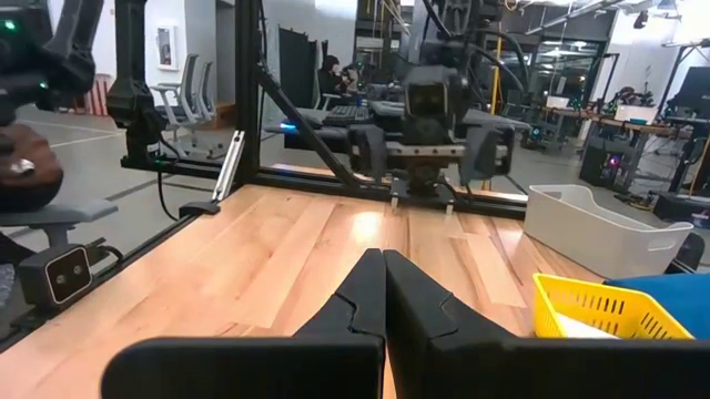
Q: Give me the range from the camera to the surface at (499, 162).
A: The depth is 38.0 centimeters.
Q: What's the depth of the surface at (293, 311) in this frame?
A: The camera is 36.7 centimeters from the surface at (293, 311).
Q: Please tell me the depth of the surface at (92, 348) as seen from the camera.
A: Close to 29.7 centimeters.
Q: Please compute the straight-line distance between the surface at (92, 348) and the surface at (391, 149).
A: Looks like 34.3 centimeters.
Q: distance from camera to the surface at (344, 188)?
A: That's 71.6 centimeters.
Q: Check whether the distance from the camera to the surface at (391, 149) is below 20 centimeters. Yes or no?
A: no
